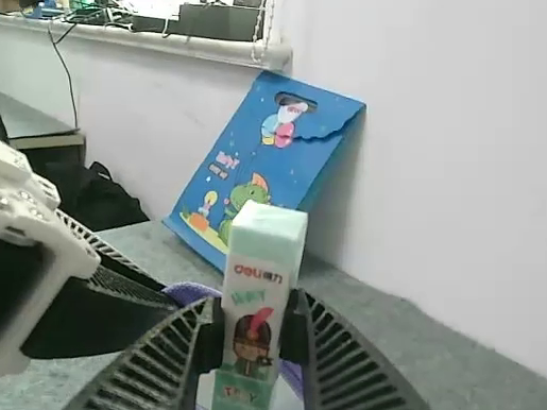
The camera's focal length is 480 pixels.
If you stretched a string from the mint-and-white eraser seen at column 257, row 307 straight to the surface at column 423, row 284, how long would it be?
approximately 0.448m
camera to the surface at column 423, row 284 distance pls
approximately 0.528m
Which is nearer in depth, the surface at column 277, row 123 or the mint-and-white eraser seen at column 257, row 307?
the mint-and-white eraser seen at column 257, row 307
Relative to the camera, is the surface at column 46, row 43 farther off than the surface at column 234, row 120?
yes
